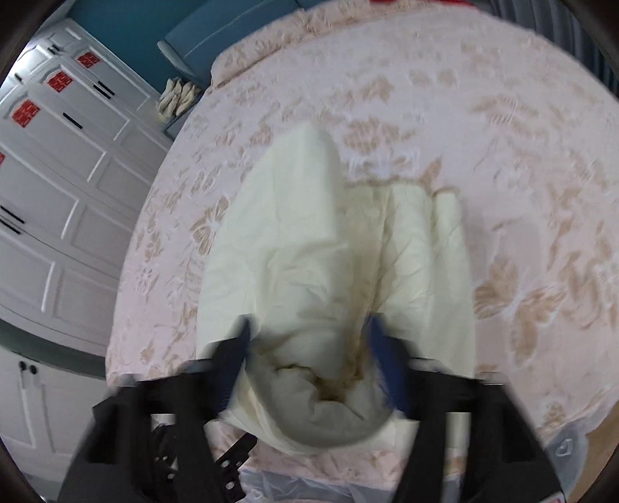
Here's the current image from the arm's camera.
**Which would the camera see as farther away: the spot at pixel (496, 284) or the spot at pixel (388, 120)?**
The spot at pixel (388, 120)

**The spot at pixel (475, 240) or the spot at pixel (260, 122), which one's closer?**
The spot at pixel (475, 240)

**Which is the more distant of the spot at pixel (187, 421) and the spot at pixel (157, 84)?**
The spot at pixel (157, 84)

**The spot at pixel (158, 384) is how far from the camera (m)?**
0.064 m

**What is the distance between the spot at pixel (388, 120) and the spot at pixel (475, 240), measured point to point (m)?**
0.261 m

